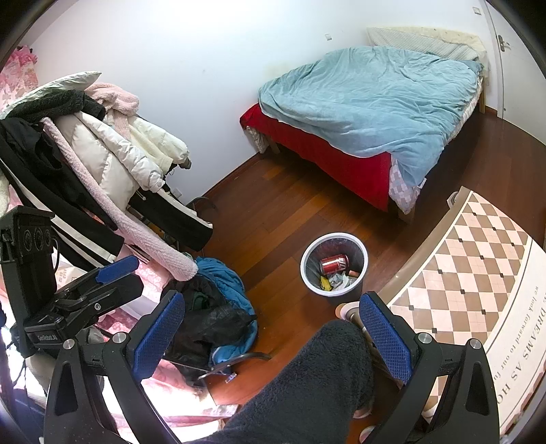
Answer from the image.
Question: What is the Euclidean distance between the dark fleece-clad leg seen at [307, 386] and the spot at pixel [362, 105]? Report lengths in cm. It may not be in the frame, in which case answer "absent".
Answer: 102.5

Question: Judge whether the can seen at [334, 264] lies more than 37 centimeters away from the camera. (yes/no)
It may not be in the frame, in which case answer "absent".
Answer: Yes.

